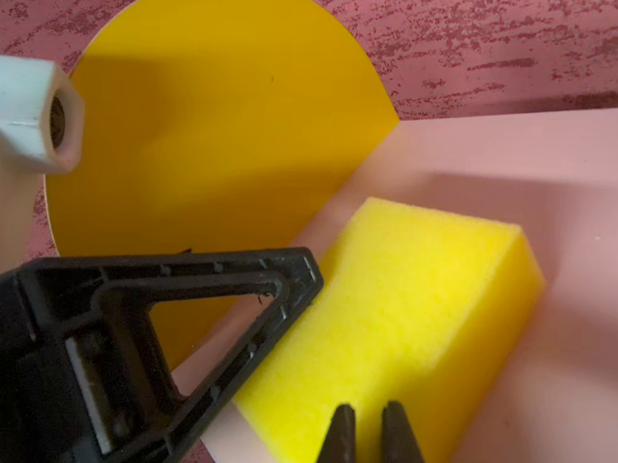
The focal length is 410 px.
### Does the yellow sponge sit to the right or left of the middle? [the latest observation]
right

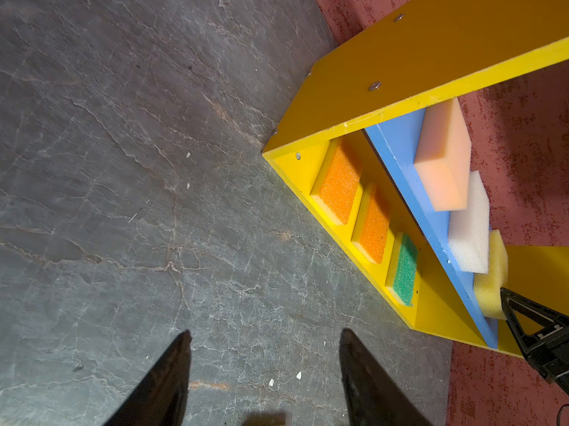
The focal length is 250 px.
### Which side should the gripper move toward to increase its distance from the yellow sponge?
left

